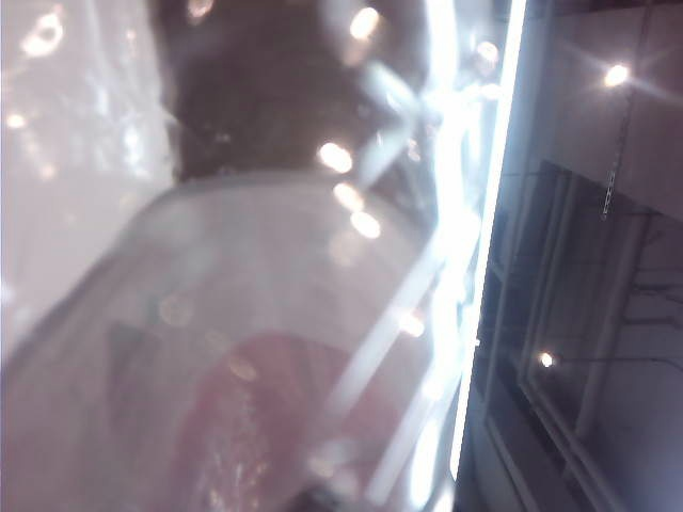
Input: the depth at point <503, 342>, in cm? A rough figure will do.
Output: 372 centimetres.
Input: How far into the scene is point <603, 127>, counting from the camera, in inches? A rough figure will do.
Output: 105 inches.
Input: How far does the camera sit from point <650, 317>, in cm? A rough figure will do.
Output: 263 centimetres.
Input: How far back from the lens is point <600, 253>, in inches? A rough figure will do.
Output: 118 inches.
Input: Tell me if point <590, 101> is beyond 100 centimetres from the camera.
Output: Yes.
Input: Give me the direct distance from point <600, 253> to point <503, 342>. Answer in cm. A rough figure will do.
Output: 105 centimetres.
